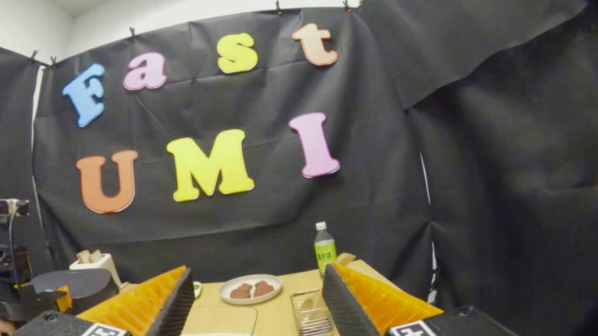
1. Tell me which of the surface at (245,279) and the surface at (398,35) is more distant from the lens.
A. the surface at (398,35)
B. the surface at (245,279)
A
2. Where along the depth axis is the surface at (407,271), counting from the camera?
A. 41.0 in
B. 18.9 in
A
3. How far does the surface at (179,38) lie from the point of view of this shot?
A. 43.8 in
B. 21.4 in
A
